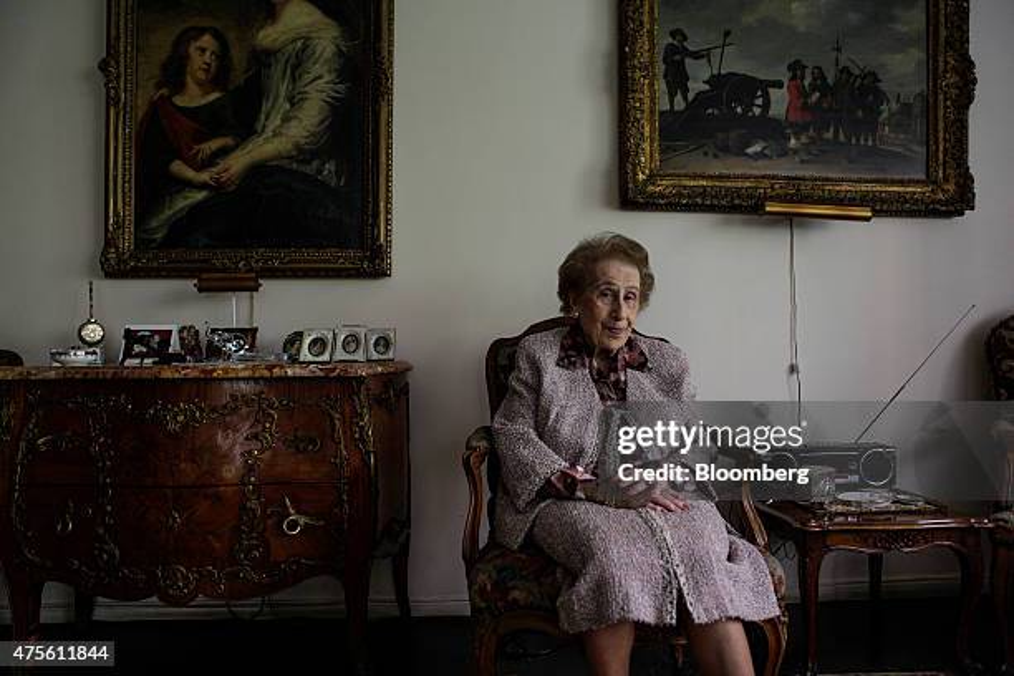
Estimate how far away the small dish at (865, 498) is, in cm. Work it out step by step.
Endpoints: (836, 497), (894, 497)
Actual size ≈ 18.0 cm
Apparent size = 894 − 836 = 58 px
Focal length ≈ 690 px
Depth = focal length × actual size ÷ apparent size = 690 × 18.0 ÷ 58 = 214.1 cm
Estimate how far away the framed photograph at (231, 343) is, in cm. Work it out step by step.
Endpoints: (205, 344), (256, 343)
Actual size ≈ 16.8 cm
Apparent size = √((256 − 205)² + (344 − 343)²) = 51 px
Depth = focal length × actual size ÷ apparent size = 690 × 16.8 ÷ 51 = 227.3 cm
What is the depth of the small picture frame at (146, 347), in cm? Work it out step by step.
Endpoints: (121, 345), (180, 345)
Actual size ≈ 19.8 cm
Apparent size = 180 − 121 = 59 px
Depth = focal length × actual size ÷ apparent size = 690 × 19.8 ÷ 59 = 231.6 cm
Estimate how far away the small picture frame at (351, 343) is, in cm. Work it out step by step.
Endpoints: (349, 325), (349, 361)
Actual size ≈ 12.7 cm
Apparent size = 361 − 325 = 36 px
Depth = focal length × actual size ÷ apparent size = 690 × 12.7 ÷ 36 = 243.4 cm
